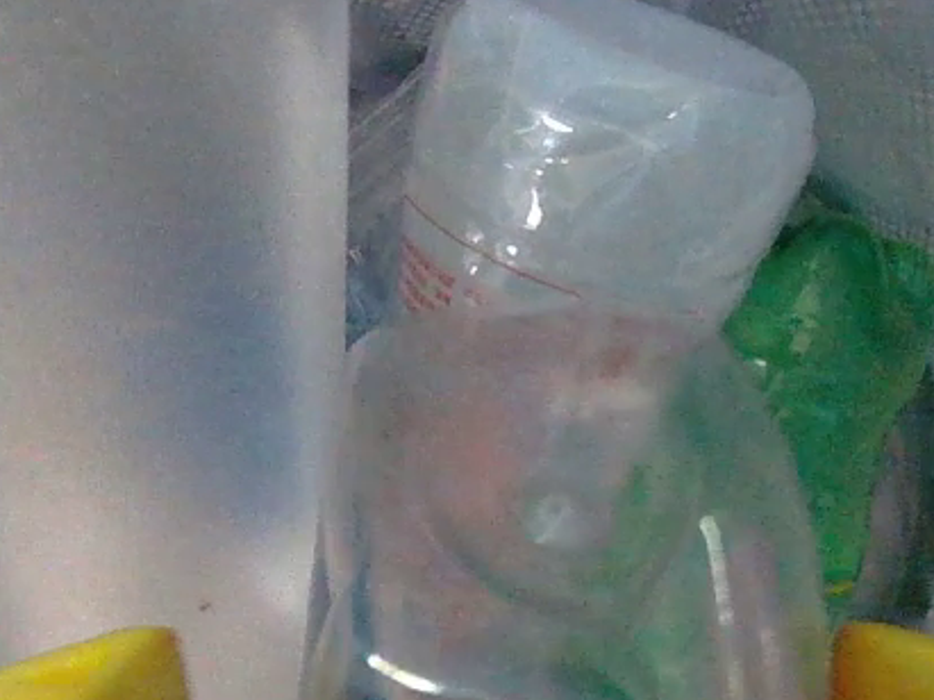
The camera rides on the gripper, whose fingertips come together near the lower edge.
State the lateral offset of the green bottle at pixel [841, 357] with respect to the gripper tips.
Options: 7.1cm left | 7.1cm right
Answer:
7.1cm right
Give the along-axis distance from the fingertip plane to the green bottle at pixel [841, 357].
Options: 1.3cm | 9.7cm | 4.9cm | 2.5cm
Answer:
9.7cm
